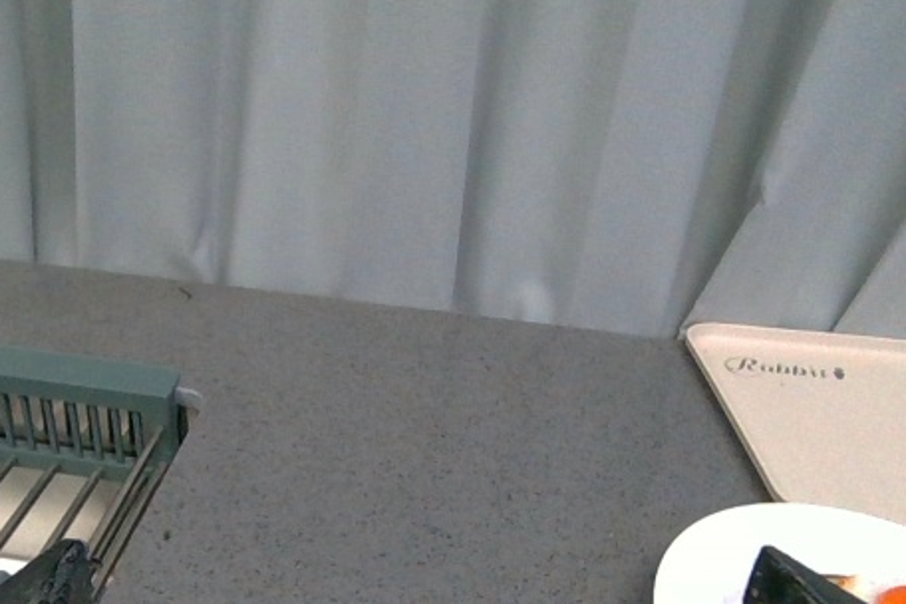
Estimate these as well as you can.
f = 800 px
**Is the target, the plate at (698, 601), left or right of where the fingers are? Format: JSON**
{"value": "right"}

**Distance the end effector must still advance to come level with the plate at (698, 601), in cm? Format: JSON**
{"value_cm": 22.3}

